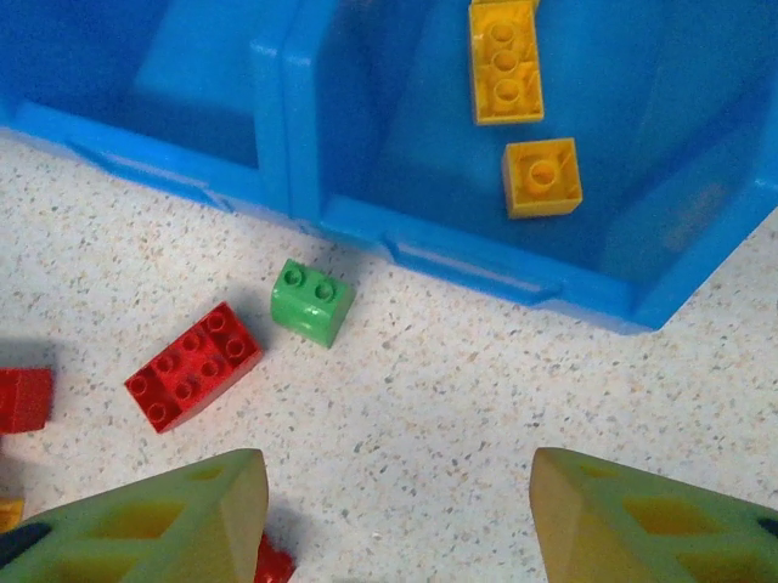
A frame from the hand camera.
Prompt: Suppose a hand passes sideways just in front of the lens, blocking the yellow brick @ (541, 179) later than the green brick @ (311, 303). From which side, right or left, did it enter? Return JSON.
Response: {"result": "left"}

Prompt: Two claims: the yellow brick @ (541, 179) is to the left of the red rectangular plastic brick @ (216, 351), or the yellow brick @ (541, 179) is to the right of the red rectangular plastic brick @ (216, 351), from the camera's view. Which direction appears in the true claim: left or right? Return JSON.
Response: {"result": "right"}

